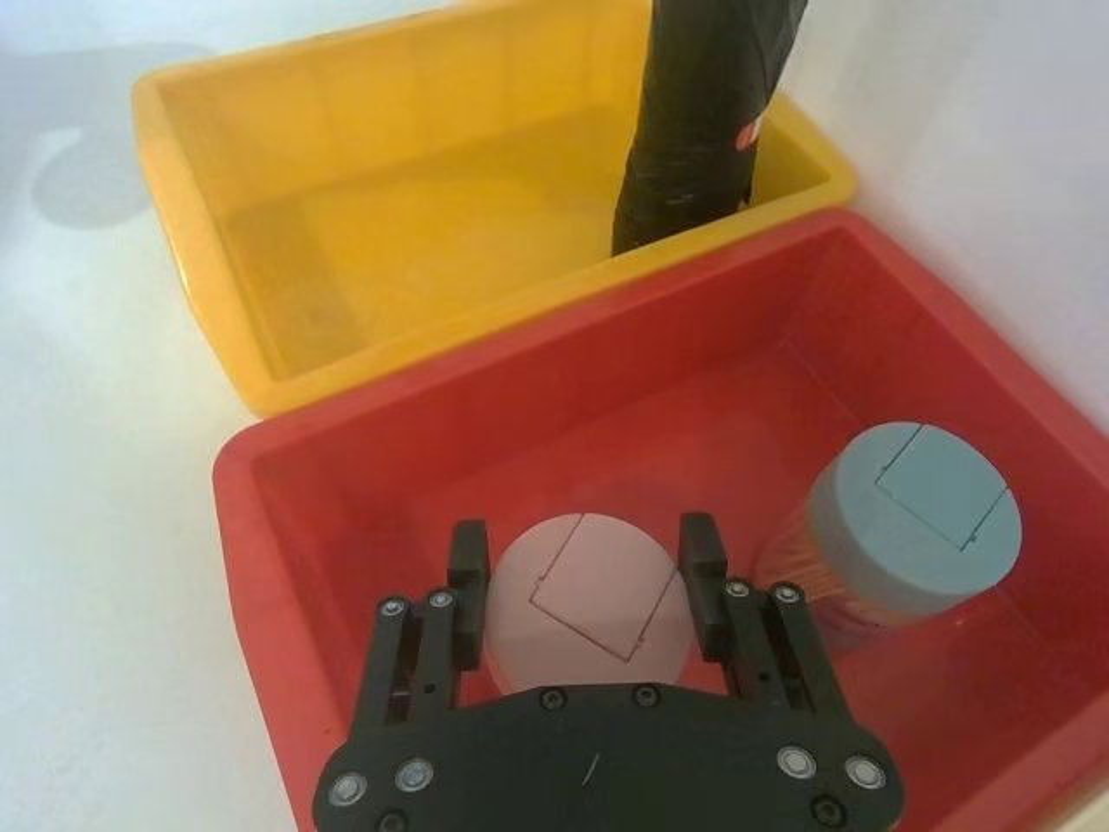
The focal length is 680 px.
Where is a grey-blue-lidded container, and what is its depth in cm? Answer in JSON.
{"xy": [910, 520], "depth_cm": 17.3}
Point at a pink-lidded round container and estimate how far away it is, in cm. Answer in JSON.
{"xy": [581, 598], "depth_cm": 16.2}
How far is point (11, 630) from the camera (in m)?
0.232
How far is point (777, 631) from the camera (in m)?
0.146
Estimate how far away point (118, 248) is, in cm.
30.8
